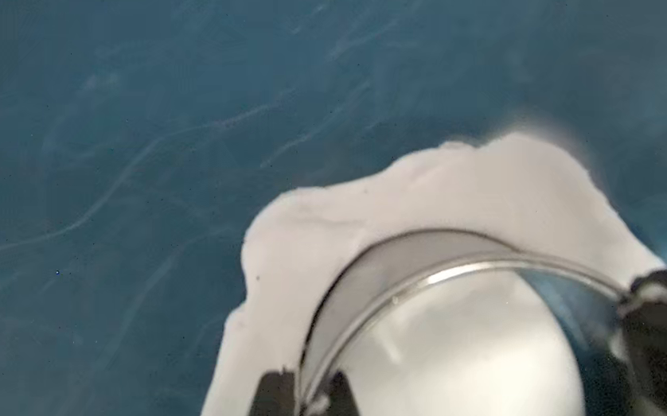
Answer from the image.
Q1. what is distance of the blue tray at column 55, row 128 to the camera
I need it in m. Just the number.
A1. 0.104

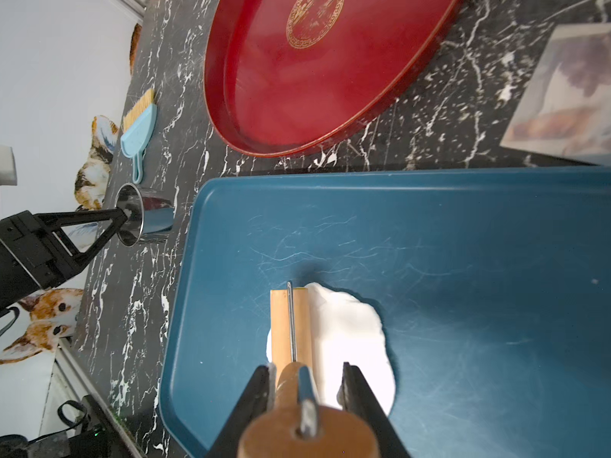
Q2. what is distance of the red round plate at column 311, row 70 to the camera
I need it in m. Just the number.
A2. 0.256

